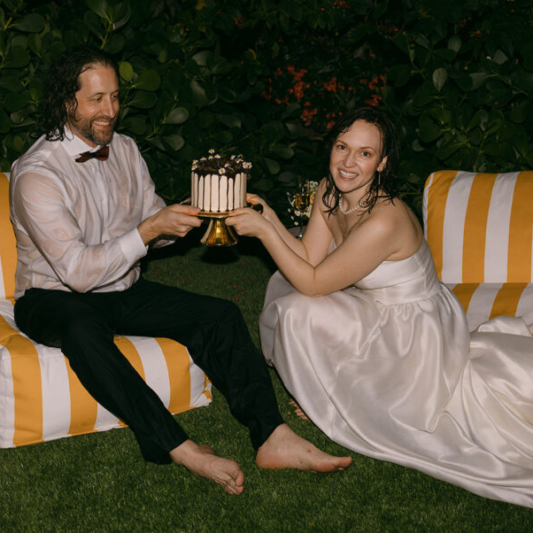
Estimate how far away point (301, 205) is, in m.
4.137
